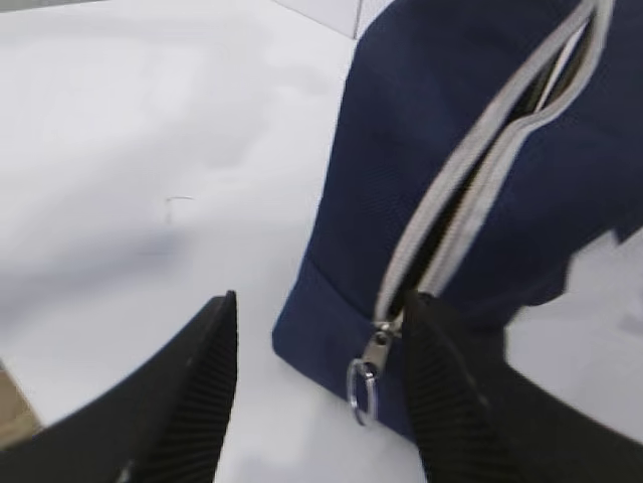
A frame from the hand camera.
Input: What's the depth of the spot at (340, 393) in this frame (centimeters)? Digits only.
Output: 27.1
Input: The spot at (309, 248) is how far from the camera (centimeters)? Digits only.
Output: 21.8
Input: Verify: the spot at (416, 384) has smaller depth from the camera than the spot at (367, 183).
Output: yes
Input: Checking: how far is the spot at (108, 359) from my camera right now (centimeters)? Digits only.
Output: 28.0
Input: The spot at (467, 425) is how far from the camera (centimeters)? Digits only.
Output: 7.7
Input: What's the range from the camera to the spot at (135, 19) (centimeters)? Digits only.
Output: 65.7
